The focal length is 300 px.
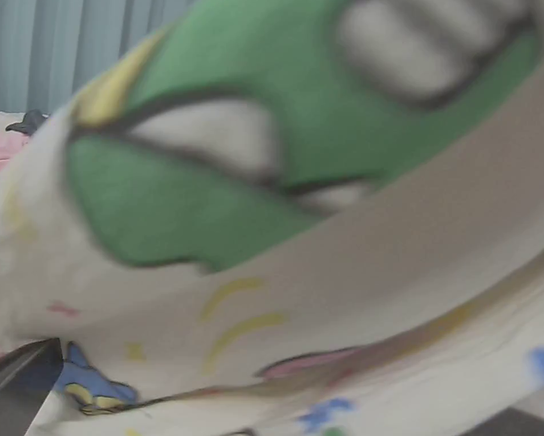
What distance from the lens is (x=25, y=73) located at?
0.93 meters

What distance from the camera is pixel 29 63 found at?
0.93 m

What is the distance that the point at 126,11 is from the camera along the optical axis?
1129mm

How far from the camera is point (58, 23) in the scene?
934 mm

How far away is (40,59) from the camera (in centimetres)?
94.9

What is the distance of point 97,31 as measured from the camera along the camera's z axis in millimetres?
1063
